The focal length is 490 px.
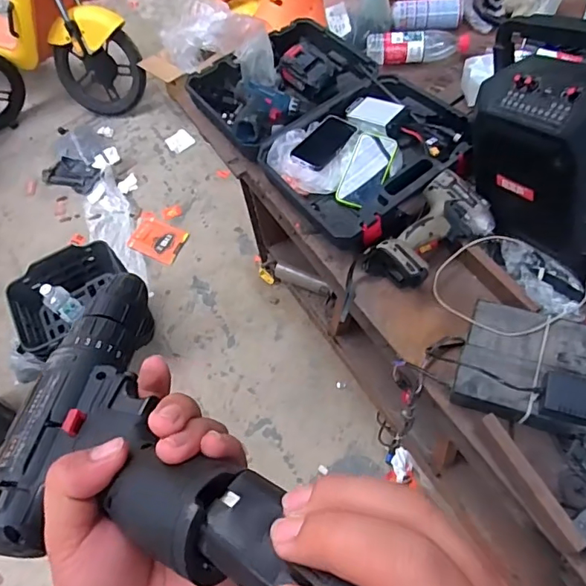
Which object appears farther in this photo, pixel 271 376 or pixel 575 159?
pixel 271 376

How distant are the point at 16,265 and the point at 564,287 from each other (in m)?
1.833

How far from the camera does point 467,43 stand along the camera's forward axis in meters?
1.093

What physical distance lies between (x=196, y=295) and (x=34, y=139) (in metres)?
1.122

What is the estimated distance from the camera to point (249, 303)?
1682mm

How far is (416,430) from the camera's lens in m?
1.195

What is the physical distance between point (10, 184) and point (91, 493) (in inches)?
85.74

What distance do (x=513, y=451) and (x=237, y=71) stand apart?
3.035ft

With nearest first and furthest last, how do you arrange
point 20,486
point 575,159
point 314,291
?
point 20,486
point 575,159
point 314,291

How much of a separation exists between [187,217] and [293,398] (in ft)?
2.724

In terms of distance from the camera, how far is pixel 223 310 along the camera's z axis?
1686 mm

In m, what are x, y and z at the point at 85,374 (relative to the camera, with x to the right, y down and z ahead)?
(-0.126, 0.050, 0.301)

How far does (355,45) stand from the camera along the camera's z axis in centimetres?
113.9

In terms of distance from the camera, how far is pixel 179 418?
240 millimetres

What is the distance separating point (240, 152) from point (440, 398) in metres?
0.626

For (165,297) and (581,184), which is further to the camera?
(165,297)

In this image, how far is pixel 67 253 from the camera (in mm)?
1475

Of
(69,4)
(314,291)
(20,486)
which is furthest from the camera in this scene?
(69,4)

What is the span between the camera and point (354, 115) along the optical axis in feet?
3.226

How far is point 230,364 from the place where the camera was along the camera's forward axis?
1.595m

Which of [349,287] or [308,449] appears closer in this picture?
[349,287]

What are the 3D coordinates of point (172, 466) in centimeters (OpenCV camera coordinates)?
(-5.6, 8.1, 23.0)

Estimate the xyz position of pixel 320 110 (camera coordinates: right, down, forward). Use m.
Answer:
(0.054, -0.366, 0.989)
